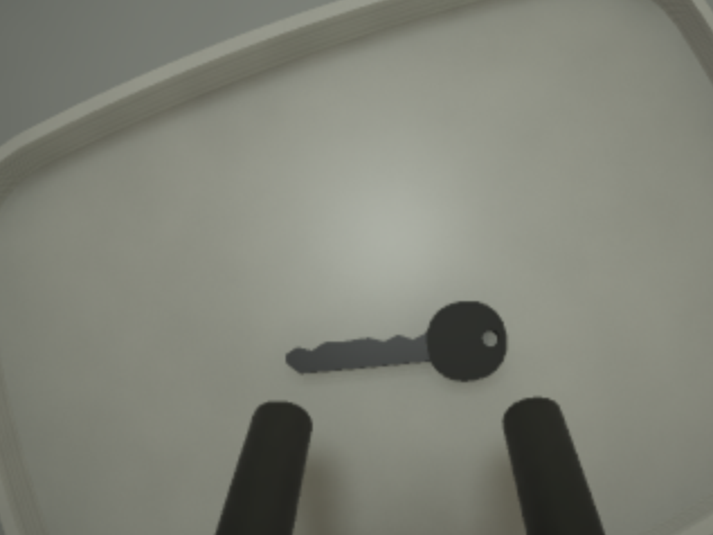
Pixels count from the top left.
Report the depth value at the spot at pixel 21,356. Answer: 15.0 cm
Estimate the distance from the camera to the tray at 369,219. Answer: 15.0 cm
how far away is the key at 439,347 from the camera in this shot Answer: 13.8 cm
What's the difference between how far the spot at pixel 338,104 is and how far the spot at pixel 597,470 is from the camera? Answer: 2.7 cm
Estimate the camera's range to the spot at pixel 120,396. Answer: 14.5 cm
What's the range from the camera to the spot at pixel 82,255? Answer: 15.5 cm
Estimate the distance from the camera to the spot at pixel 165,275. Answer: 15.1 cm
